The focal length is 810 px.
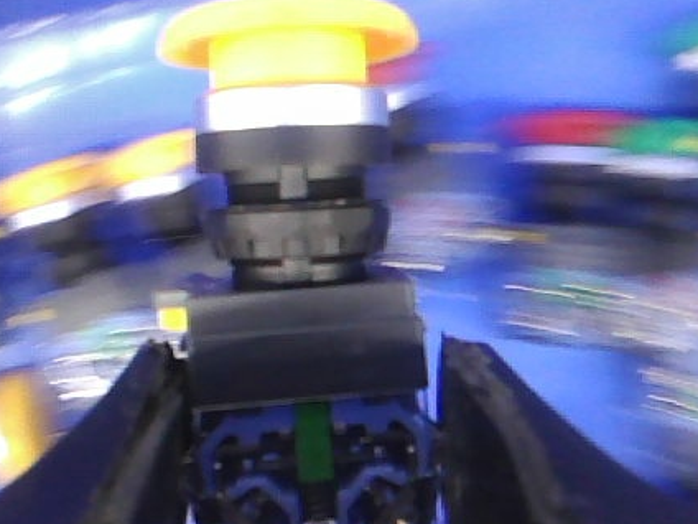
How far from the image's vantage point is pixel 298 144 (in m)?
0.106

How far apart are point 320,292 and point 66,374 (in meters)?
0.167

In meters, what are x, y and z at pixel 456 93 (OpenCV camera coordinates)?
(0.039, -0.061, 0.294)

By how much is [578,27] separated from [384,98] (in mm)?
209

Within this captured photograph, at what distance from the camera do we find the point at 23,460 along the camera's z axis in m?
0.250

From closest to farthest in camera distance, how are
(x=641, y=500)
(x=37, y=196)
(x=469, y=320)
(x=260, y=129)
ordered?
(x=641, y=500) < (x=260, y=129) < (x=37, y=196) < (x=469, y=320)

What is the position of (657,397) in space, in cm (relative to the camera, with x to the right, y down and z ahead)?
(9.8, 4.3, 26.8)

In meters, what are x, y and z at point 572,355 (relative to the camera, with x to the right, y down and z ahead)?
(0.078, 0.032, 0.292)

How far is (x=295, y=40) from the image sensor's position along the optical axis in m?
0.106

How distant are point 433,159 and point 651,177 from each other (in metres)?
0.070

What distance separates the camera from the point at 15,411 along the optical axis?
25.0cm

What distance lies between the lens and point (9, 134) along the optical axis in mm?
280

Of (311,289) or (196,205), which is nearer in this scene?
(311,289)

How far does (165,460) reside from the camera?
0.309 ft

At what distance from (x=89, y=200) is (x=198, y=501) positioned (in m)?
0.163

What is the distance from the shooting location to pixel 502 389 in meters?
0.099

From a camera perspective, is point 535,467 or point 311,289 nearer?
point 535,467

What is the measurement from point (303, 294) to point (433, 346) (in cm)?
18.5

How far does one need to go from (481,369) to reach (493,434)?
0.016m

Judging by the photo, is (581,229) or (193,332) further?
(581,229)

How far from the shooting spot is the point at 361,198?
0.116 meters

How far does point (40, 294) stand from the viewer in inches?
9.96

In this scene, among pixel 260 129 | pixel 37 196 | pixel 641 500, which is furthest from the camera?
pixel 37 196
